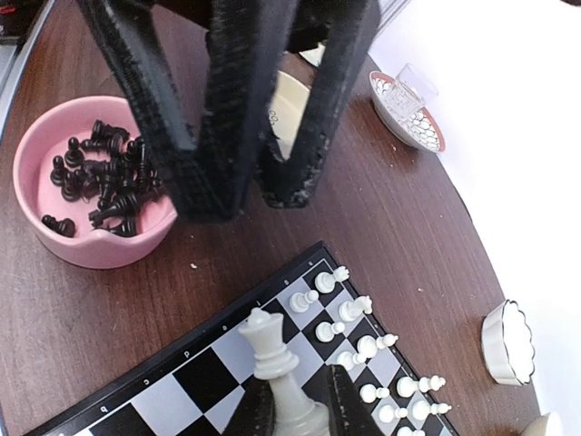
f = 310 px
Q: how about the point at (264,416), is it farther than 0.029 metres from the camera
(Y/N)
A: Y
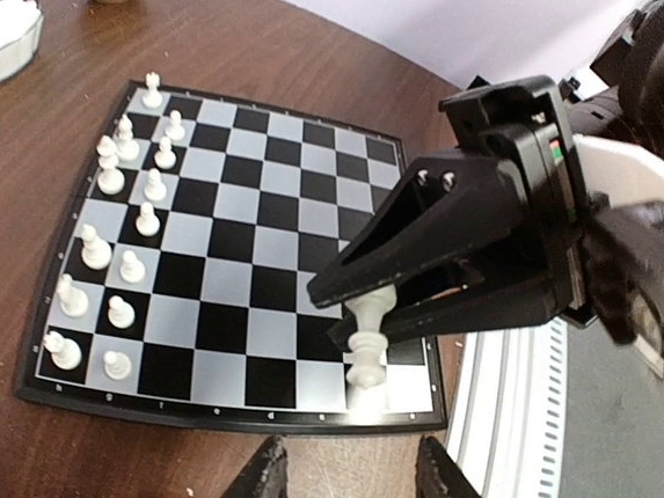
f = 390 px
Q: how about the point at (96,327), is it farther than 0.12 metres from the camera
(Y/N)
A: Y
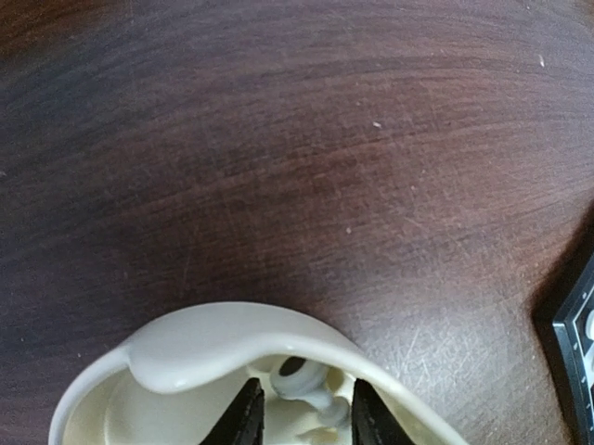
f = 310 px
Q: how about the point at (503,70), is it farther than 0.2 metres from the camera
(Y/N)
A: N
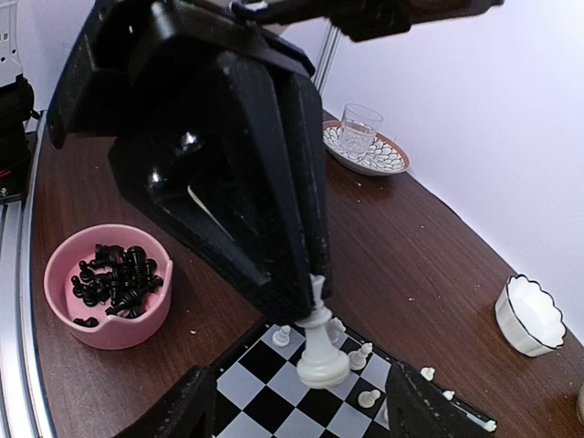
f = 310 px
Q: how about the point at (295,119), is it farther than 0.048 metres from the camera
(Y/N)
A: Y
